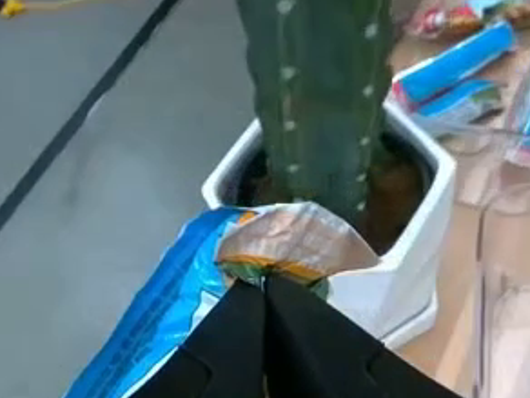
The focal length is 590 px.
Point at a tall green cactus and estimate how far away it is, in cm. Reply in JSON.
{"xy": [313, 17], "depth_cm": 22.4}
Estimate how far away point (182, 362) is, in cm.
7.1
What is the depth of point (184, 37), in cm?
216.0
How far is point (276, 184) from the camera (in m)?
0.326
